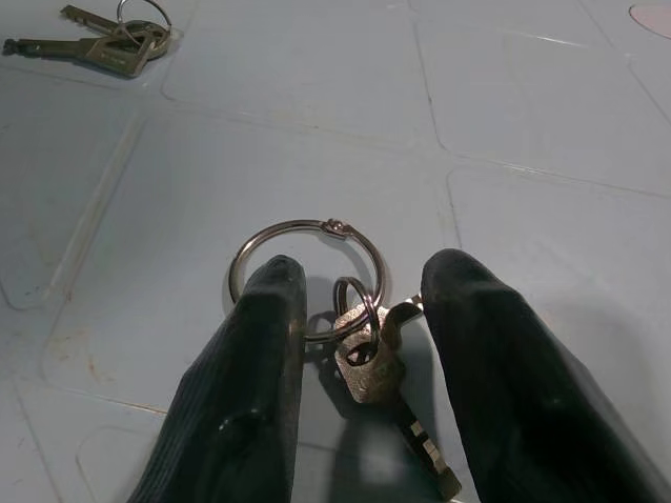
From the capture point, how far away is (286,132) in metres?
0.153

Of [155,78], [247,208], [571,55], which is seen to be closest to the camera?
[247,208]

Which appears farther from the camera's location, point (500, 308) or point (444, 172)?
point (444, 172)

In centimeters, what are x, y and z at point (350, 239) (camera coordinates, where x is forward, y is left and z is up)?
(12.8, -0.5, 0.4)

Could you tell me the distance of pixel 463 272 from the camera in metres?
0.091

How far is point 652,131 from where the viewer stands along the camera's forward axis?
18.3cm

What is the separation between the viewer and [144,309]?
0.108m

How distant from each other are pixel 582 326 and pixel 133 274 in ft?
0.407

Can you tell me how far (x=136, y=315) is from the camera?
107 mm

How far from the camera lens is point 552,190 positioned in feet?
0.501

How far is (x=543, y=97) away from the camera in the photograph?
0.615 feet

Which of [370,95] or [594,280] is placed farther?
[370,95]

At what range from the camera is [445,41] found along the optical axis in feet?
0.670

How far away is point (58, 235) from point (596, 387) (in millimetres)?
129

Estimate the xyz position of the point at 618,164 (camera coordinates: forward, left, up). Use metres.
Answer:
(0.166, -0.110, 0.034)

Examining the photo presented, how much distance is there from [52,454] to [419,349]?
0.085 metres

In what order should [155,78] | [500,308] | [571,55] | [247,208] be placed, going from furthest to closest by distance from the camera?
[571,55] → [155,78] → [247,208] → [500,308]

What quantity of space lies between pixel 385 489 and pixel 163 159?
0.373ft

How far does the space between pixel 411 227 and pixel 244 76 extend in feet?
0.303

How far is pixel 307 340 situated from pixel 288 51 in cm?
13.2

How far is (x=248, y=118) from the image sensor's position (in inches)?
6.06

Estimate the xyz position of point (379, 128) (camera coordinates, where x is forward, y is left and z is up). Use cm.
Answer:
(16.0, -1.6, 4.6)

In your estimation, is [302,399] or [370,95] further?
[370,95]
